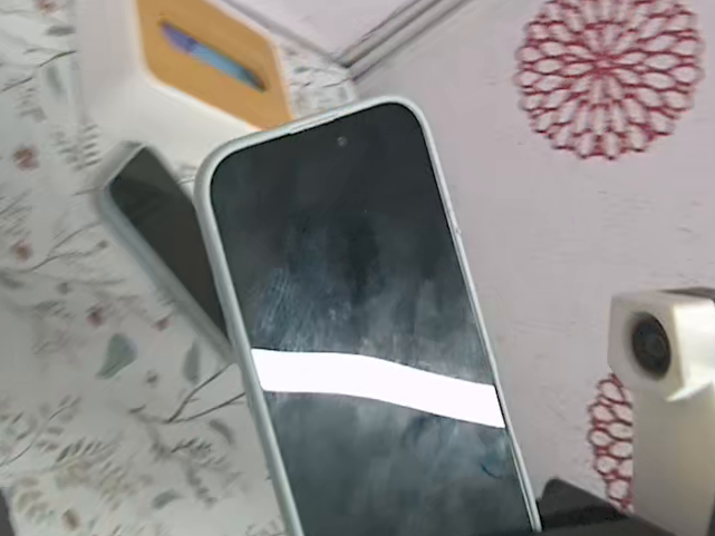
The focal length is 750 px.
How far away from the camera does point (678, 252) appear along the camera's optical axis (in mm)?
791

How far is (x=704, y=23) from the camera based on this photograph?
0.775m

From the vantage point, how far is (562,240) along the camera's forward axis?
0.860 metres

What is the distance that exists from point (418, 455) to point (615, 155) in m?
0.693

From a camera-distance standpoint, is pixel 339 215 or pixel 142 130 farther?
pixel 142 130

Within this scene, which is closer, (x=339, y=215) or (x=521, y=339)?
(x=339, y=215)

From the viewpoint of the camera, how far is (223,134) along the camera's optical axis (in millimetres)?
545

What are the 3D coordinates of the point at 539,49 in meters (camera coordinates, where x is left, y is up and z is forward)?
(-0.221, 0.252, 0.880)

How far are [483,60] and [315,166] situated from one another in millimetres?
771

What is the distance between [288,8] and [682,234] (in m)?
0.496

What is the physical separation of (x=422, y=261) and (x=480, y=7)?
2.588 feet

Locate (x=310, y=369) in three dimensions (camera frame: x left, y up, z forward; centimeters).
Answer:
(1.2, -2.3, 20.4)

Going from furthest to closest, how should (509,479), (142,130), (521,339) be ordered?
(521,339) → (142,130) → (509,479)

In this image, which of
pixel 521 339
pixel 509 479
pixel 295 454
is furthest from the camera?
pixel 521 339

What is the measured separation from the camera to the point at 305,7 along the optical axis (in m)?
0.858

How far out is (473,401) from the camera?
0.220 m

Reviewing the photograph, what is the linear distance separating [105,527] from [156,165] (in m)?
0.214

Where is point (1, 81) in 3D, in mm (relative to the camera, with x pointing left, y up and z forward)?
(212, 106, 440)

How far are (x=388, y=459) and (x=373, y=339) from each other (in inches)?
1.17

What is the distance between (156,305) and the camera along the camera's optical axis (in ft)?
1.561

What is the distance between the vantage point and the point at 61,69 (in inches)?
19.17

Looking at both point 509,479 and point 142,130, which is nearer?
point 509,479

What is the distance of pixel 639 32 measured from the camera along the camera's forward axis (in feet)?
2.672
